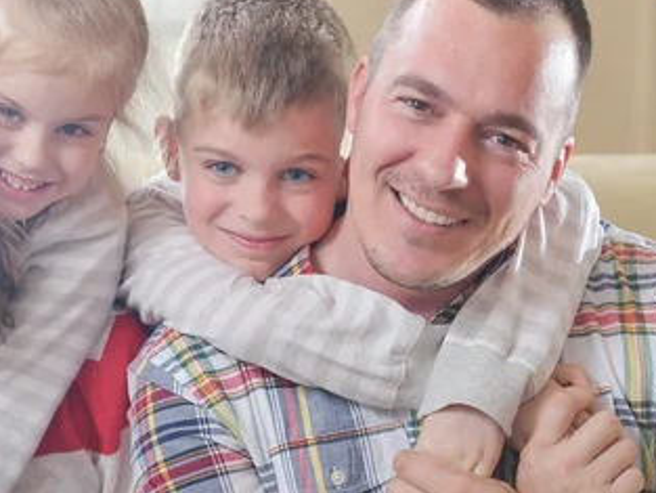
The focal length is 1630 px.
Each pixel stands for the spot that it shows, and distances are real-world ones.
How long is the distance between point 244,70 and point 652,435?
0.50 m

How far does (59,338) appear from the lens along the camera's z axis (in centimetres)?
142

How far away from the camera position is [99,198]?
146 cm

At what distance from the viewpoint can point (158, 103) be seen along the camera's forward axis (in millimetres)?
1538

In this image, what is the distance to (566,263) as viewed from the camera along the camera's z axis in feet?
5.02

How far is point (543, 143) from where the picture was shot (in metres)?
1.48

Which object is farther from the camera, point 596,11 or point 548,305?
point 596,11

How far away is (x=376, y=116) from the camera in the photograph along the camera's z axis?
1.48 metres

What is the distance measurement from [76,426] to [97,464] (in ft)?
0.13

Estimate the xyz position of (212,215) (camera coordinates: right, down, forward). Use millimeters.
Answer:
(-107, -29, 1513)

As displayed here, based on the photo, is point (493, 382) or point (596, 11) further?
point (596, 11)

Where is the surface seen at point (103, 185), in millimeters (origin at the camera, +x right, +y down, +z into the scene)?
(-202, -55, 1466)

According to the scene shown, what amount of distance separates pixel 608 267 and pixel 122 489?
50cm

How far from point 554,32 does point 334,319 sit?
0.32m

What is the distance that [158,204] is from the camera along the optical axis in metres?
1.57

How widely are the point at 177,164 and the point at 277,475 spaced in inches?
13.0

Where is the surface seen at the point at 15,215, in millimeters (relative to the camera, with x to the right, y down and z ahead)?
(-269, -27, 1394)

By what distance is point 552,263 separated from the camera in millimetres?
1525

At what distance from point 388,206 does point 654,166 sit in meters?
0.57

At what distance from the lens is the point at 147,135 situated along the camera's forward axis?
5.11 ft
